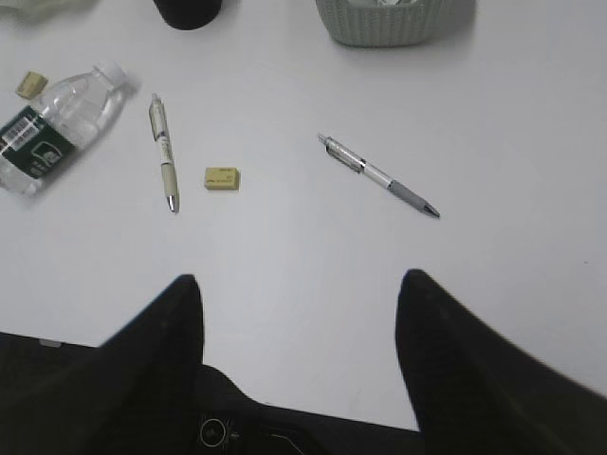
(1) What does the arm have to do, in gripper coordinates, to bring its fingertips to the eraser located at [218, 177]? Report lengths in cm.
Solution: left: 7.7, then down: 9.3, then forward: 34.8
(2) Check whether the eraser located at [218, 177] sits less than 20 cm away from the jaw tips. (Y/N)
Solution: N.
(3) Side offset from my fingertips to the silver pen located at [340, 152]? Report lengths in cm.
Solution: right: 4.6
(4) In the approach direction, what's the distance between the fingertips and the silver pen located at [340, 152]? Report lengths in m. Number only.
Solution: 0.352
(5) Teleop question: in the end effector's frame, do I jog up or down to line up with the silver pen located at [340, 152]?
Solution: down
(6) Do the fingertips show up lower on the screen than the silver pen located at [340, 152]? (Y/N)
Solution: Y.
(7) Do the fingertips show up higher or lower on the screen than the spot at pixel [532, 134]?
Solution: Lower.
